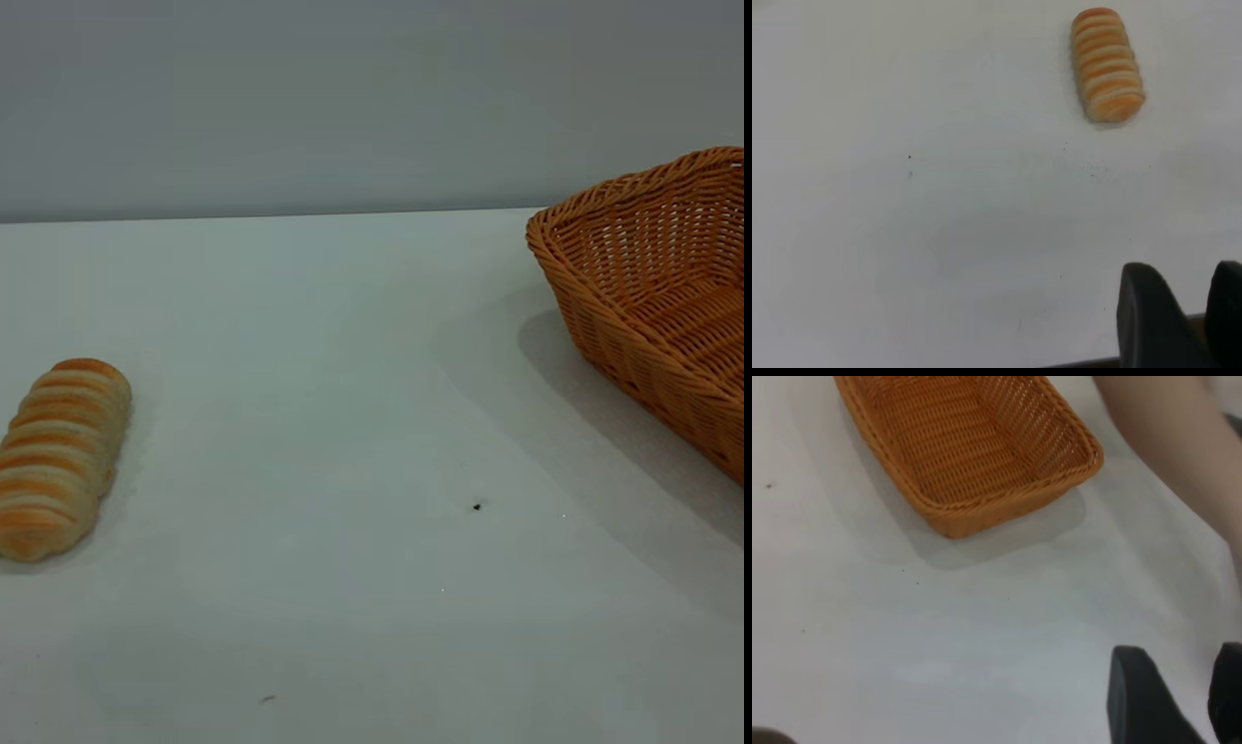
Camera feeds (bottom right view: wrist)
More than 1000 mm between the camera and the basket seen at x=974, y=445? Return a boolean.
false
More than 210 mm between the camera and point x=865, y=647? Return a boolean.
true
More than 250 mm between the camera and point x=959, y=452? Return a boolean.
true
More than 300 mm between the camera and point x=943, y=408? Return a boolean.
true
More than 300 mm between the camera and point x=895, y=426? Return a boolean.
true
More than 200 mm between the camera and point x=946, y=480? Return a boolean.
true
